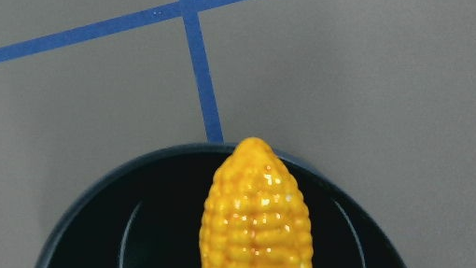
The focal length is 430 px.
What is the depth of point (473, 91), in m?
0.248
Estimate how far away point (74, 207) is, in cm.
19.0
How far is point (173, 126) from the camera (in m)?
0.276
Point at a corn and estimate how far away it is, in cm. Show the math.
Pixel: (256, 237)
Opposite edges: (201, 226), (311, 226)
Span in the image = 311 - 201 = 110 px
Physical span ~ 3.8 cm
Depth = focal length * physical span / span in the image = 430 * 3.8 / 110 = 14.9 cm
